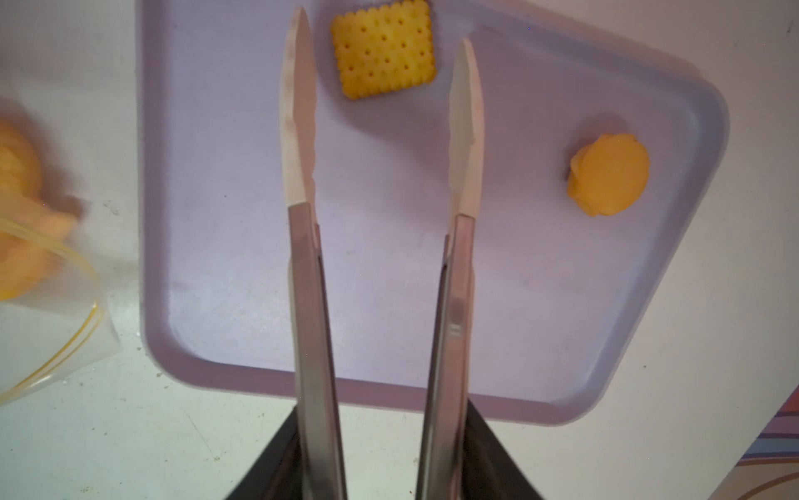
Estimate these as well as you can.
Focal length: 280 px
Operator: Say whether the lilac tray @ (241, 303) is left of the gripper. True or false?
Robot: True.
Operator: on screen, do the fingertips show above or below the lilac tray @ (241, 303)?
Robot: Below.
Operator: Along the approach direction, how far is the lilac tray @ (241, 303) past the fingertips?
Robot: 3.0 in.
